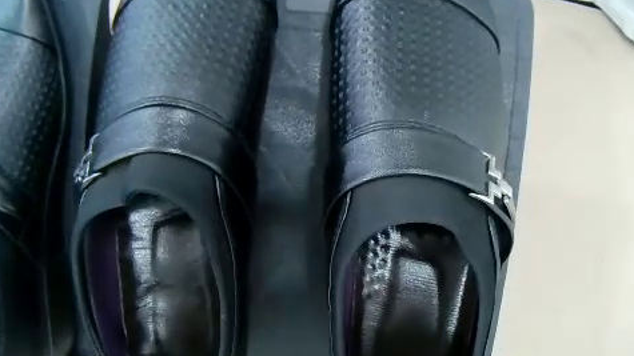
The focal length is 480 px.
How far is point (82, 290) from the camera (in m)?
0.183
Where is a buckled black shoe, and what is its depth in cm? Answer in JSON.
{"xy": [422, 198], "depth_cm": 16.8}
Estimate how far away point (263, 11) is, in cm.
20.3
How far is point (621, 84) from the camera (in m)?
0.356
